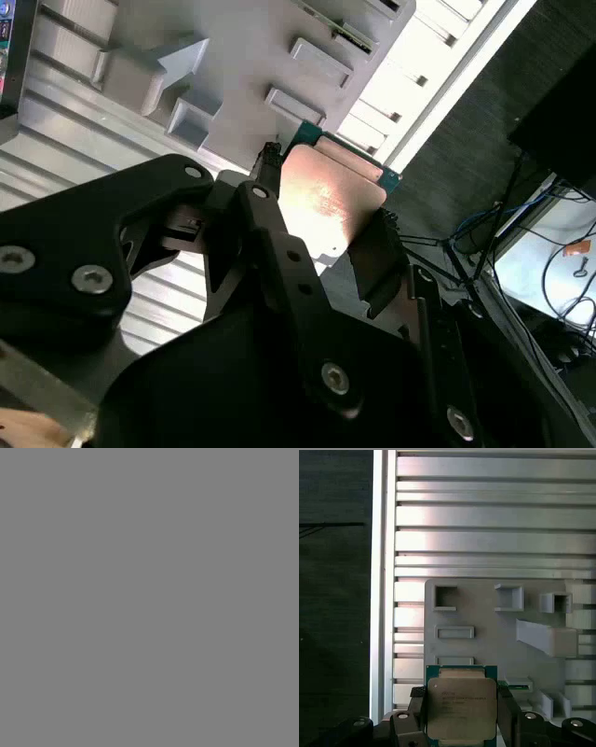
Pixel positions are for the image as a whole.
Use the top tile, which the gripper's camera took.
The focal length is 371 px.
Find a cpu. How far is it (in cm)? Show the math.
Pixel: (325, 196)
Endpoints: (281, 169), (358, 232)
Size in pixels = sqrt((358 - 281)^2 + (232 - 169)^2) = 99 px
Real size: about 4.1 cm
Depth = focal length * real size / size in pixels = 371 * 4.1 / 99 = 15.4 cm
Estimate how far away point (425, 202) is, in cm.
117.7
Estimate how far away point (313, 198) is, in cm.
14.5
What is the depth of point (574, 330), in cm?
127.1
